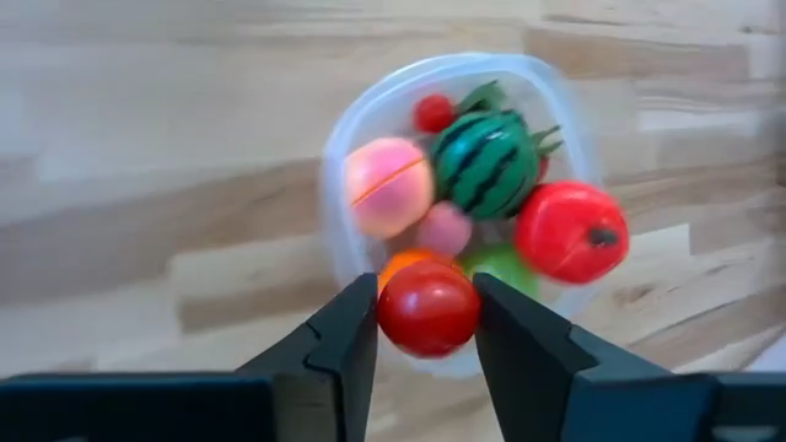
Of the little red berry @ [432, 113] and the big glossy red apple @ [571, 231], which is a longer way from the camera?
The little red berry.

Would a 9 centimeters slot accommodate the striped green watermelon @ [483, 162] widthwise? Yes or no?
Yes.

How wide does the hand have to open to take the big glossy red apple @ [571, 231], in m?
~0.06 meters.

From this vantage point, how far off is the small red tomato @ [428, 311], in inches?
~4 inches.

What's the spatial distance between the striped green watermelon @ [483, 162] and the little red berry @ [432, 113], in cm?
~5 centimeters.

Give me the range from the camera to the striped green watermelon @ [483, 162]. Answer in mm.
~209 millimeters.

